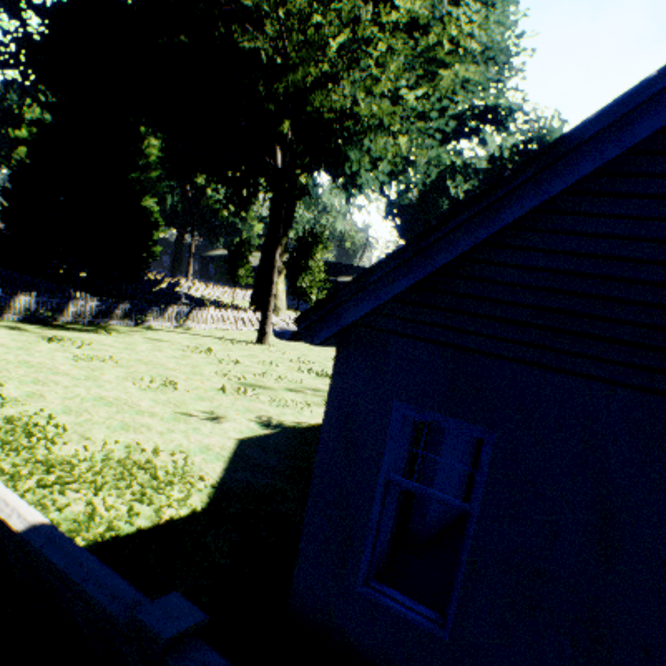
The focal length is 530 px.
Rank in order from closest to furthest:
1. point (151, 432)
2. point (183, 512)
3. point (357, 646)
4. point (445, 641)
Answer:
1. point (445, 641)
2. point (357, 646)
3. point (183, 512)
4. point (151, 432)

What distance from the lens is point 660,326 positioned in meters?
4.10

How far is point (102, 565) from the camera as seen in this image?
502 cm

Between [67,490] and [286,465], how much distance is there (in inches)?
171

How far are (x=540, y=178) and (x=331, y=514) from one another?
3840mm

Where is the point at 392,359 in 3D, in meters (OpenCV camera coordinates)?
(0.58, 0.28, 5.33)

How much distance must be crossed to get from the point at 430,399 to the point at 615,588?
2.11 meters

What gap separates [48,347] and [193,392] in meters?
6.34

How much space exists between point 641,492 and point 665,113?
8.98 ft

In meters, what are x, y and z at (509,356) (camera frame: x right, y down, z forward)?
(1.53, 0.22, 4.70)

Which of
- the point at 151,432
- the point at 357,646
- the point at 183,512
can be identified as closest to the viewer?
the point at 357,646

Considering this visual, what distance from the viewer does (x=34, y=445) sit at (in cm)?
946

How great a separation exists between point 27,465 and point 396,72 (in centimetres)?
2208

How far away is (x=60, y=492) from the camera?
7891 mm

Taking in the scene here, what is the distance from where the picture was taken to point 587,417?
4341 mm

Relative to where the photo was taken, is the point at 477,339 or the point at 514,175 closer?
the point at 514,175

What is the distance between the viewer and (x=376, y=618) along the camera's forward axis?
5344 mm

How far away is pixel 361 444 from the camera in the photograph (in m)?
5.51

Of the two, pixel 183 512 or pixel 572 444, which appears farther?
pixel 183 512

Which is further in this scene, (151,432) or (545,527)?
(151,432)

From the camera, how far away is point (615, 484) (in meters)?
4.21

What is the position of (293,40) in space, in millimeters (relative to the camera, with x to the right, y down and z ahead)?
(-1725, -12043, 22648)

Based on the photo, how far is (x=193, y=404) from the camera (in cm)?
1439
